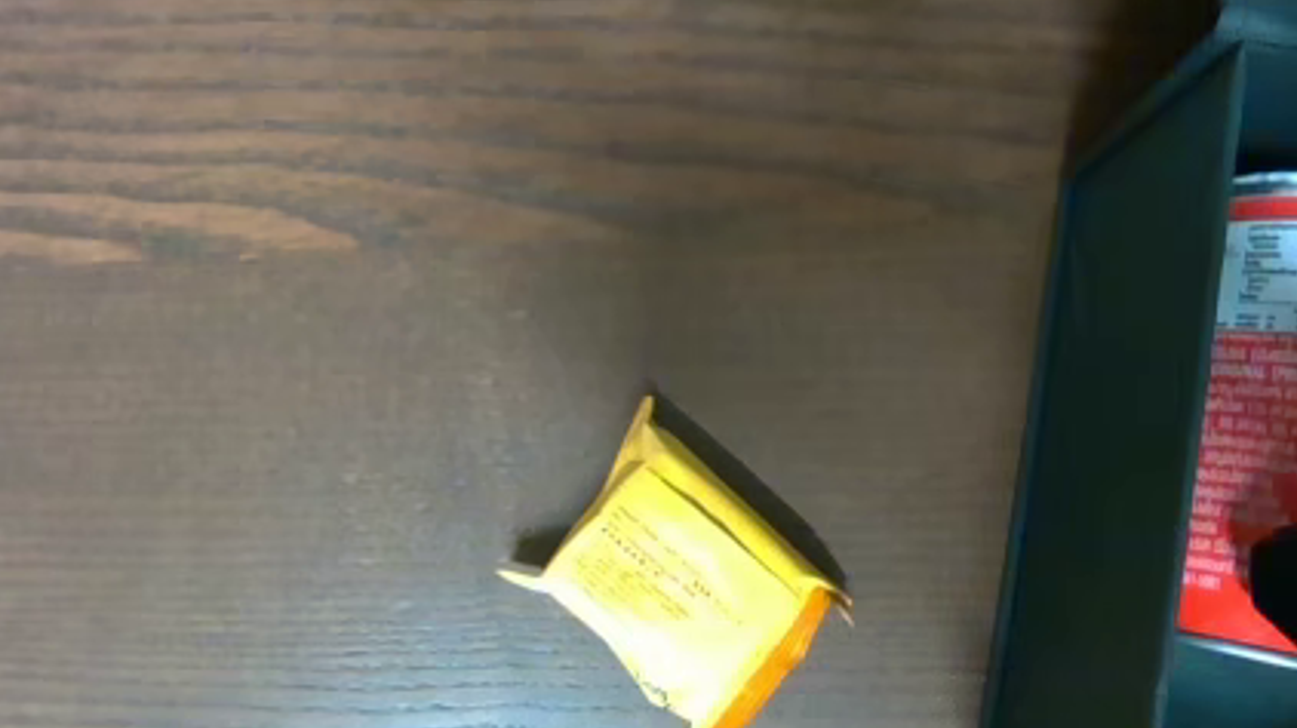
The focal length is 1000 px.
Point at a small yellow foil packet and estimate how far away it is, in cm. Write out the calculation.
Pixel: (677, 575)
Edge pixels: (590, 509), (773, 691)
Span in the image = sqrt((773 - 590)**2 + (691 - 509)**2) = 258 px
Real span ~ 6.3 cm
Depth = focal length * real span / span in the image = 1000 * 6.3 / 258 = 24.4 cm
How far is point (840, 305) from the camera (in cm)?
27.3
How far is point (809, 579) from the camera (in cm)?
24.7
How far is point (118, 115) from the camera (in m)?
0.282
